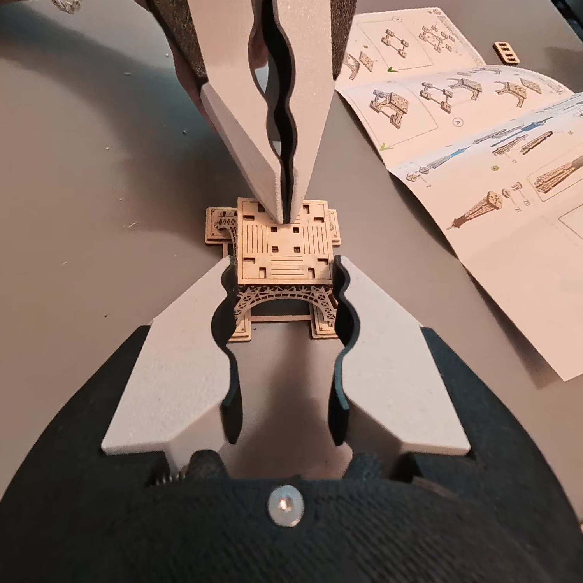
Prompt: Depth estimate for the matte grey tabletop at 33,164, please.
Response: 18.9 cm

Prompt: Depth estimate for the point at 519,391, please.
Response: 18.4 cm

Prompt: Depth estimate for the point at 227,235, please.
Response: 18.6 cm

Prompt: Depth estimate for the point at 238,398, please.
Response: 8.1 cm

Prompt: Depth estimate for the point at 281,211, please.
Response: 15.1 cm

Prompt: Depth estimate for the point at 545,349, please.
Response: 18.1 cm

